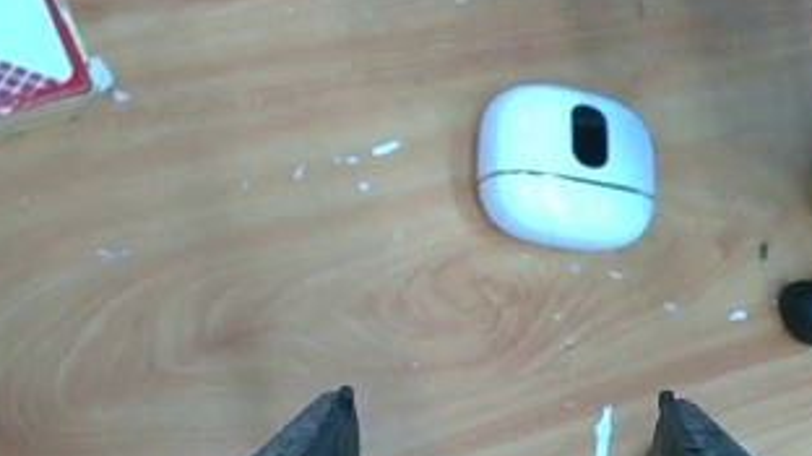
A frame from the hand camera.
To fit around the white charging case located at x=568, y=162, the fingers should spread 0.051 meters.
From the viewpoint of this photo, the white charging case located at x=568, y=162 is 0.308 meters away.
